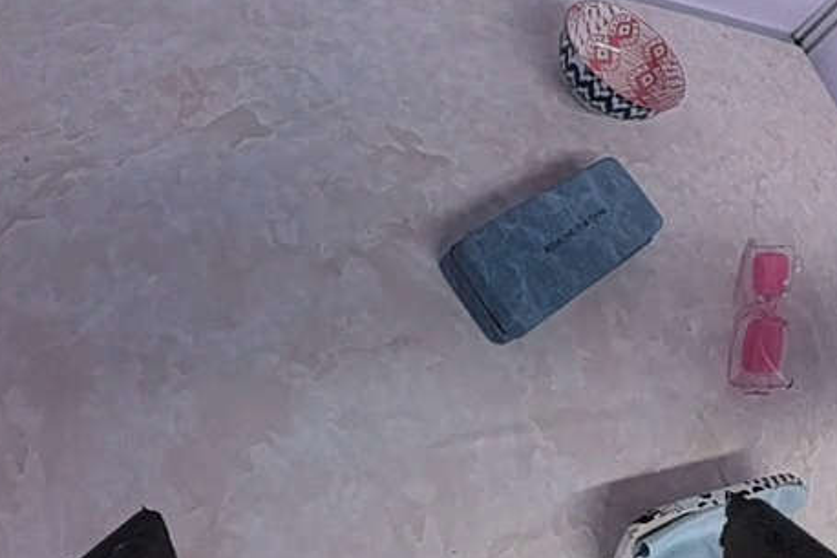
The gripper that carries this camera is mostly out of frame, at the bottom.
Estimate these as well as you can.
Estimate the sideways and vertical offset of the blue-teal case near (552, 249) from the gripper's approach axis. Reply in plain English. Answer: The alignment correction needed for the blue-teal case near (552, 249) in gripper coordinates is 6.8 centimeters right and 9.6 centimeters down.
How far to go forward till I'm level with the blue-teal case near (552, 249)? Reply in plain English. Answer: The approach depth from the fingertips to the blue-teal case is about 28.3 centimeters.
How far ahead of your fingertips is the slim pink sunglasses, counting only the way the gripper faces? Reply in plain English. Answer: The approach depth from the fingertips to the slim pink sunglasses is about 31.9 centimeters.
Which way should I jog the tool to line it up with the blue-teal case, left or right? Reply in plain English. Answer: Relative to my fingers, the blue-teal case is on my right.
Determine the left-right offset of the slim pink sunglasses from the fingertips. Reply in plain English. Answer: Taken left-right from the claw, the slim pink sunglasses are located 25.2 centimeters right.
